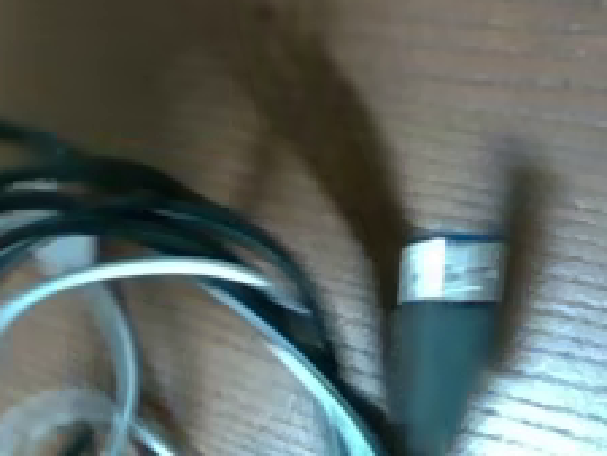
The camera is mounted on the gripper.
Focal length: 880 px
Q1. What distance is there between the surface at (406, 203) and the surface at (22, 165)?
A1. 0.117 meters.

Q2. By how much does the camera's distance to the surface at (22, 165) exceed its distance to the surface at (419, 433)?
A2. 0.054 meters.

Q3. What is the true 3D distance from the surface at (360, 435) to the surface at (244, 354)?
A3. 0.036 meters.

